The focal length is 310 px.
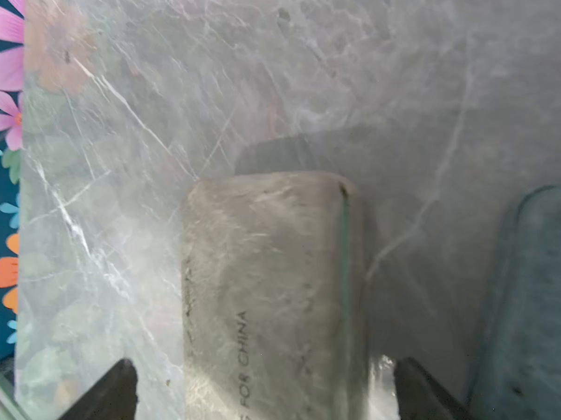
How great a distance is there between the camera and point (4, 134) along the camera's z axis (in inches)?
12.89

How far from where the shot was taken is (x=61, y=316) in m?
0.253

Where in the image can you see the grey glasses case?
[264, 283]

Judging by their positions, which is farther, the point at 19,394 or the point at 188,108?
the point at 19,394

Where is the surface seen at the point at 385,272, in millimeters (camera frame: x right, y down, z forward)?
(39, 22, 120)

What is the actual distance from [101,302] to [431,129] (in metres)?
0.228

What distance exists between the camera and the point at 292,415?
0.091 meters

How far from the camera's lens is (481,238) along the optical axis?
104 mm

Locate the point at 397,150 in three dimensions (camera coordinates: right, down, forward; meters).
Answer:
(0.042, -0.021, 0.115)

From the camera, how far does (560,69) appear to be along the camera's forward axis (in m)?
0.091

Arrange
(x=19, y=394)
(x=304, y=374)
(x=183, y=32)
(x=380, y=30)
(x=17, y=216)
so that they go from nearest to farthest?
(x=304, y=374)
(x=380, y=30)
(x=183, y=32)
(x=19, y=394)
(x=17, y=216)

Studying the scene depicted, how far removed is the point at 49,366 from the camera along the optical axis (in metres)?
0.268

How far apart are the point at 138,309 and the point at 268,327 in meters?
0.139

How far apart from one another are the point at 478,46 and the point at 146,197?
0.176 metres

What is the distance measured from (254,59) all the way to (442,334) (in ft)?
0.428

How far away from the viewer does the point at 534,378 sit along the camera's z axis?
0.326 ft

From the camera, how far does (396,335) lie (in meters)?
0.119

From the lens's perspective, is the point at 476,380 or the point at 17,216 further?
the point at 17,216
